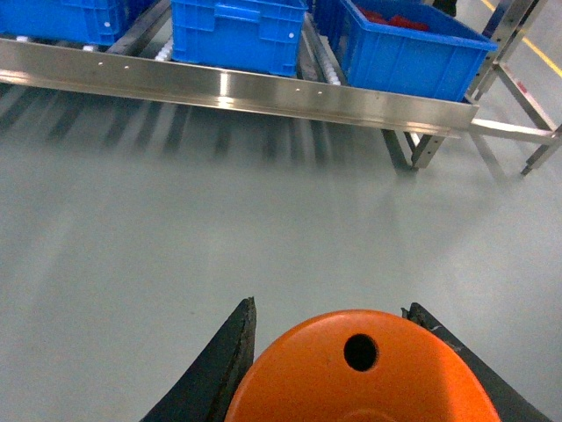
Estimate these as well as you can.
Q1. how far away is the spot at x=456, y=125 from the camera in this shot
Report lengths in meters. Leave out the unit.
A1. 1.002

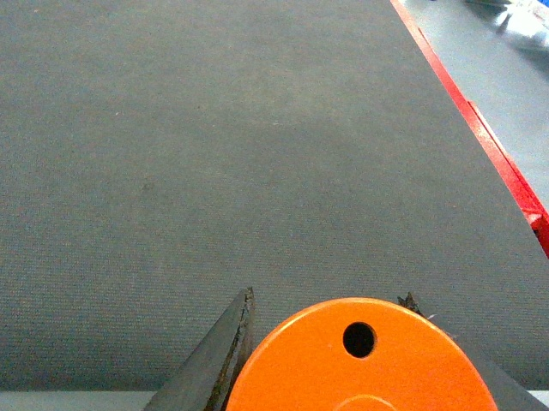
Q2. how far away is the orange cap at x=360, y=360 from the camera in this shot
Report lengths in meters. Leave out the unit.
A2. 0.062

